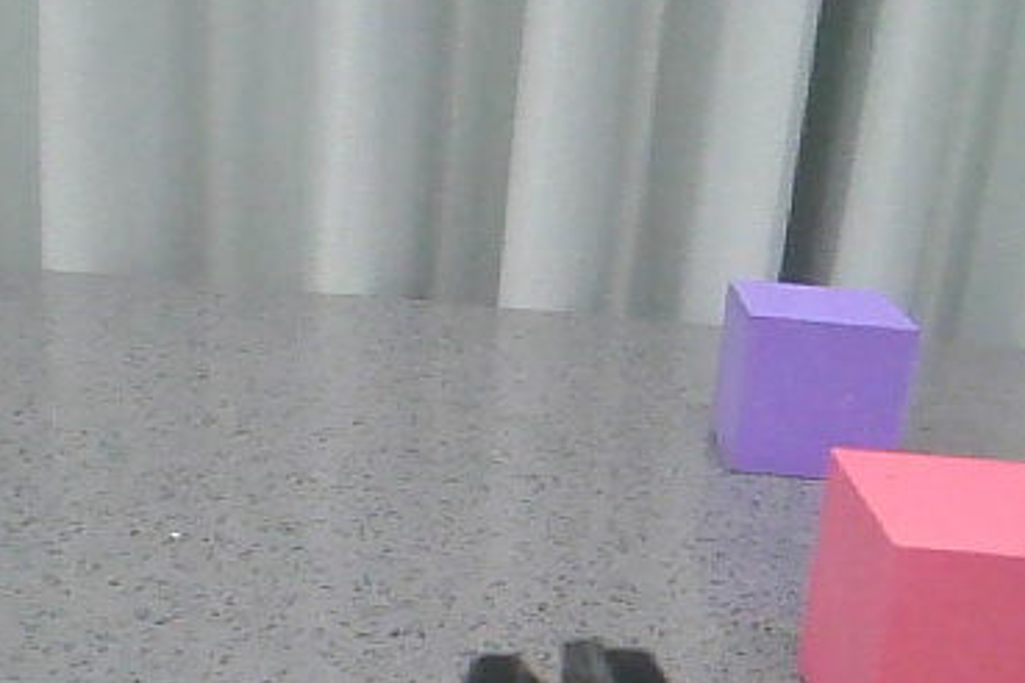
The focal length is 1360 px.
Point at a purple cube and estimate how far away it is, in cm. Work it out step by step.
Pixel: (815, 356)
Edge pixels: (717, 372), (908, 390)
Apparent span = sqrt((908 - 717)^2 + (390 - 372)^2) = 192 px
Actual span ≈ 7.1 cm
Depth = focal length * actual span / apparent span = 1360 * 7.1 / 192 = 50.3 cm
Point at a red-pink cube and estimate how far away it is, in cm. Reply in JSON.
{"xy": [981, 603], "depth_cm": 29.1}
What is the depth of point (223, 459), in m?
0.46
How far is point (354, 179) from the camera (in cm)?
68.7
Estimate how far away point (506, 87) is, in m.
0.70
